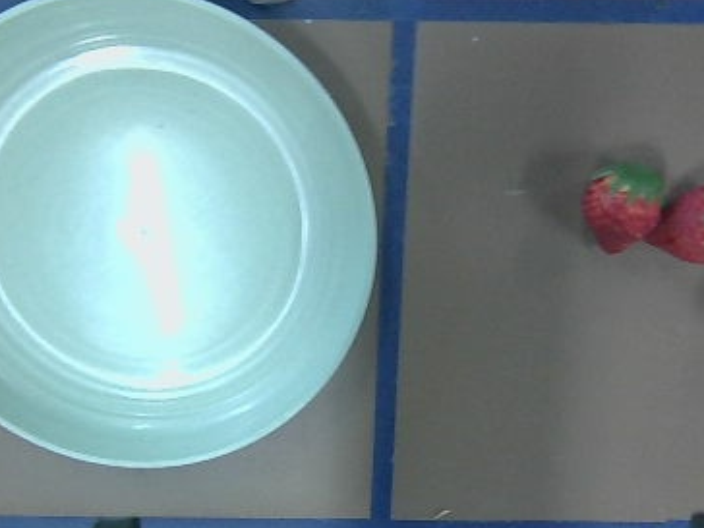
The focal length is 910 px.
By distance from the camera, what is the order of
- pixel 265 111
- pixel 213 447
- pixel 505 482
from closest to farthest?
pixel 265 111 → pixel 213 447 → pixel 505 482

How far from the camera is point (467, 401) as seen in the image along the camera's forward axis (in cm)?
41.1

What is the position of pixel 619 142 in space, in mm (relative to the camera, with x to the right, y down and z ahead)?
(111, -50, 379)

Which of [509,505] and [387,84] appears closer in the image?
[387,84]

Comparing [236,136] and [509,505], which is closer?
[236,136]

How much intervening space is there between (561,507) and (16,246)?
0.902 feet

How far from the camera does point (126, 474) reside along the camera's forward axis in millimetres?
421

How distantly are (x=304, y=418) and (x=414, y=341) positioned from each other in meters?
0.063

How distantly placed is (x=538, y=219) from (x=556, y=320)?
47 millimetres

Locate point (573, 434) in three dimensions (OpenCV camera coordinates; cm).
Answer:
(10.2, 7.9, 41.5)

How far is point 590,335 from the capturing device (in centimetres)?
40.2

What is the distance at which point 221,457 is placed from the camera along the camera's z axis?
0.418 m

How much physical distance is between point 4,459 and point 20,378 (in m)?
0.054

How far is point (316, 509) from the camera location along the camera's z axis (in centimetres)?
42.6

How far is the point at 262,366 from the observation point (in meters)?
0.391

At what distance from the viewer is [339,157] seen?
36.1 cm

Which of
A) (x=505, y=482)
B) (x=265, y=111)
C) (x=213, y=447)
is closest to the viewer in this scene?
(x=265, y=111)

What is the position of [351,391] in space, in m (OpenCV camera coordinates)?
(0.000, 0.058, 0.409)

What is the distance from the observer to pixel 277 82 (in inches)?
14.00

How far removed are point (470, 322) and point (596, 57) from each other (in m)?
0.122

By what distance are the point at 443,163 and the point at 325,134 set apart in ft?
0.177

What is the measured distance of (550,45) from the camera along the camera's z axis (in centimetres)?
36.8

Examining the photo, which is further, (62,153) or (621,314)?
(621,314)
